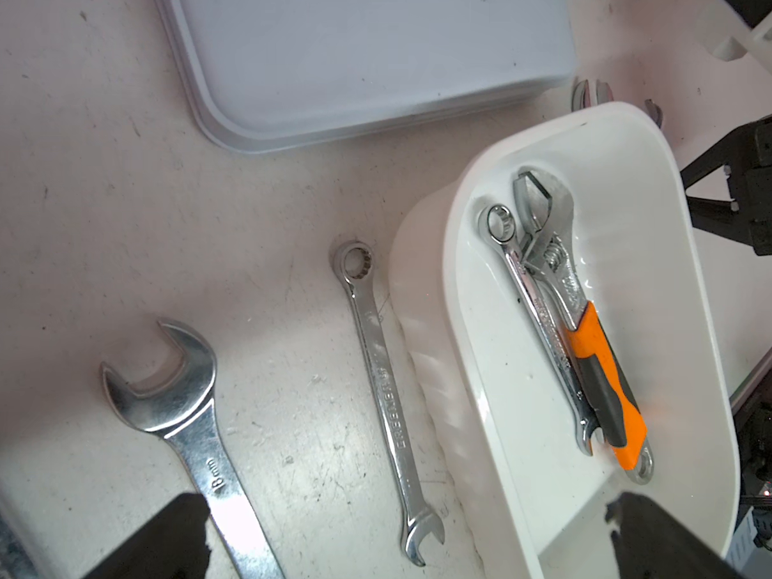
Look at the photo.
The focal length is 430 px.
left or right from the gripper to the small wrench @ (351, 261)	left
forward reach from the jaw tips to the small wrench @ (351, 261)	11 centimetres
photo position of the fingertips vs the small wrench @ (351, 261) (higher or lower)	lower
